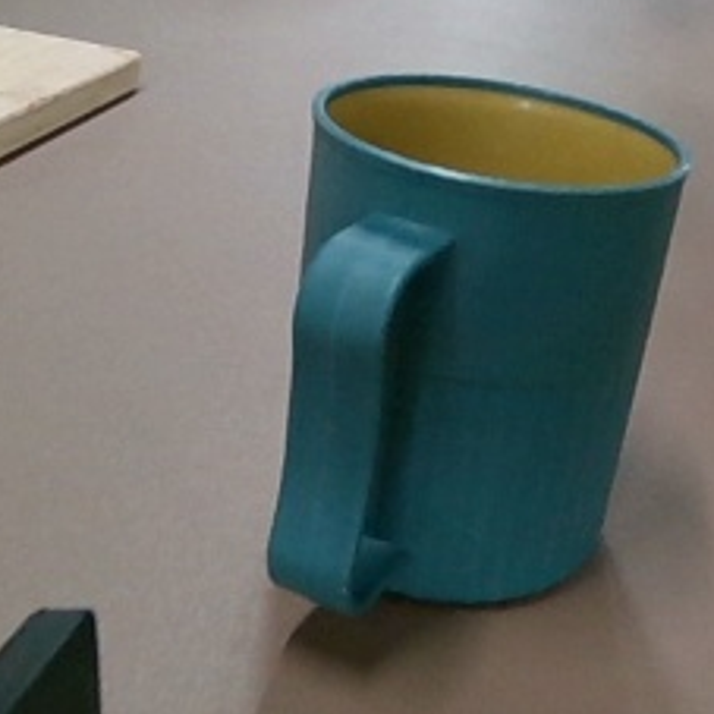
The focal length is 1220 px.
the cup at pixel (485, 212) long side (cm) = 12.1
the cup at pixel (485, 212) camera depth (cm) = 22.6
